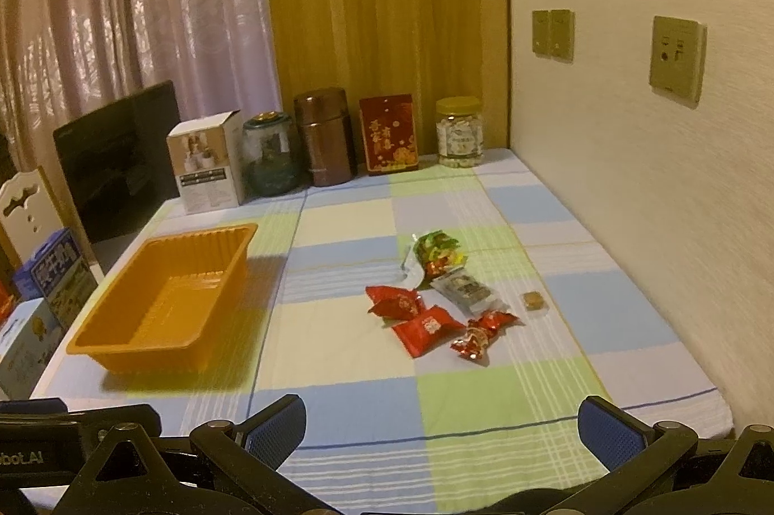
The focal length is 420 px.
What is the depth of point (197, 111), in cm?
143.3
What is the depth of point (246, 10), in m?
1.239
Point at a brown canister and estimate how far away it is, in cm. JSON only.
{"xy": [323, 114], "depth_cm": 74.7}
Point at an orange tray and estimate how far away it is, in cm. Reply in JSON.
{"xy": [164, 311], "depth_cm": 51.5}
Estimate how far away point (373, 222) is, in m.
0.681
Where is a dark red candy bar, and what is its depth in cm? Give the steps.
Pixel: (425, 329)
Opposite edges: (402, 343), (449, 315)
Size in pixels = √((449 - 402)² + (343 - 315)²) = 55 px
Actual size ≈ 5.8 cm
Depth = focal length · actual size / size in pixels = 420 · 5.8 / 55 = 44.3 cm
